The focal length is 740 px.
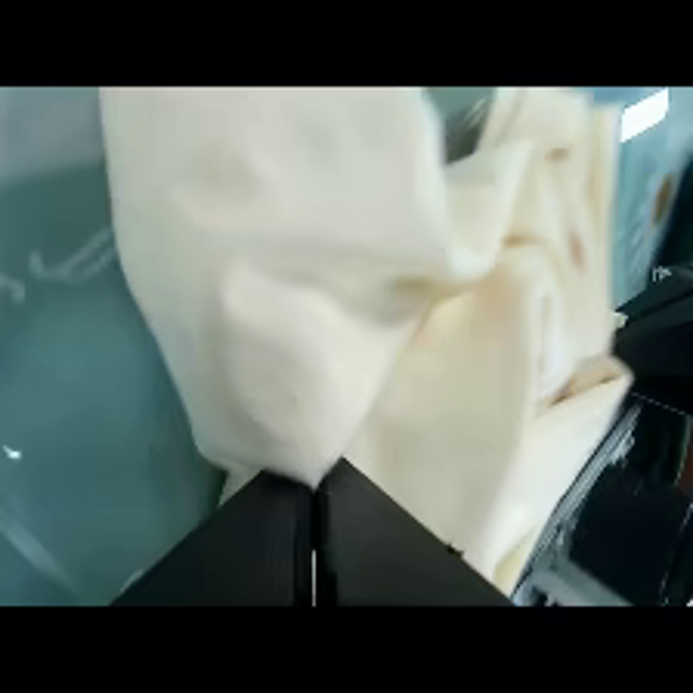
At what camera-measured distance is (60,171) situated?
15.1cm

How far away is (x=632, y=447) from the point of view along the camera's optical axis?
660mm

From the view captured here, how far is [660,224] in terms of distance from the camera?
577 mm

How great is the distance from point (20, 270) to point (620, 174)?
0.405 meters

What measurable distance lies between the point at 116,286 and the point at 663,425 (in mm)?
626

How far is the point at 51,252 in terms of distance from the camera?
0.155 metres

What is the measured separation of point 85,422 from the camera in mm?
176

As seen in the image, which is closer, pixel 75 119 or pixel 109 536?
pixel 75 119

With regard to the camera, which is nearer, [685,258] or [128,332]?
[128,332]

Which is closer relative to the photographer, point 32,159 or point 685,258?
point 32,159

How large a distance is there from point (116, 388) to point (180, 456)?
3.5cm

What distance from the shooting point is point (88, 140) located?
0.504ft

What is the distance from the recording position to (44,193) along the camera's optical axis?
5.89 inches

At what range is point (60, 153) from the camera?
15.0 centimetres

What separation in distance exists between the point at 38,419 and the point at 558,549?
488 mm

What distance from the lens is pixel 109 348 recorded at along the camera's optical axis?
17.5 centimetres

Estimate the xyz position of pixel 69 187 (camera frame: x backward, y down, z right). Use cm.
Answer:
(-15.4, -3.5, -5.2)

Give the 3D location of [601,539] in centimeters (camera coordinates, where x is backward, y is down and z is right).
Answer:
(-58.1, 14.2, 21.8)

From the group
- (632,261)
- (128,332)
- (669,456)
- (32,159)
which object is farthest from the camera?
(669,456)

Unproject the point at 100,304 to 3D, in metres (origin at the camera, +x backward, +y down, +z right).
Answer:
(-0.169, -0.012, -0.050)

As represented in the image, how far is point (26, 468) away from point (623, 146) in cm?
40.2

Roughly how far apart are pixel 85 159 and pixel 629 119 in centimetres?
38.0

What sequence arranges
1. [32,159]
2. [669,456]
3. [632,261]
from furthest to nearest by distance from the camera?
[669,456]
[632,261]
[32,159]
